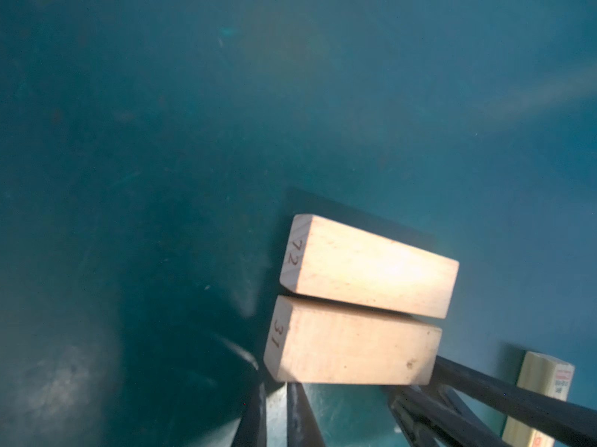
Is the surface at <410, 395> or is the surface at <181, 404> the farther one from the camera? Answer: the surface at <410, 395>
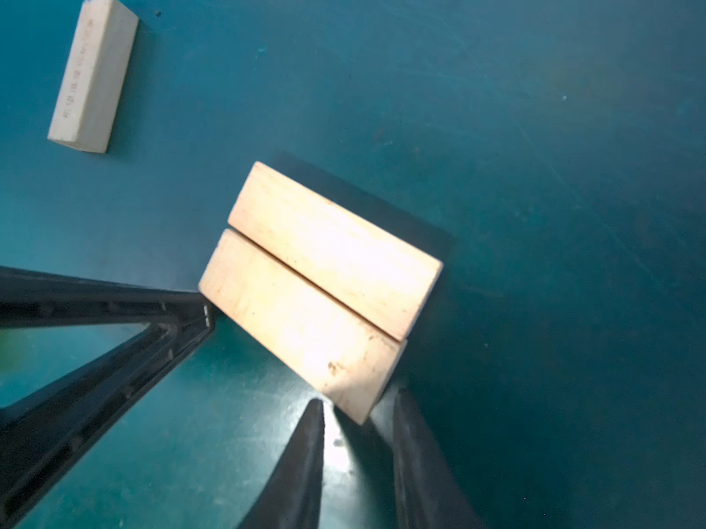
Is the surface at <344, 56> or is the surface at <685, 278> the farther one from the camera? Answer: the surface at <344, 56>
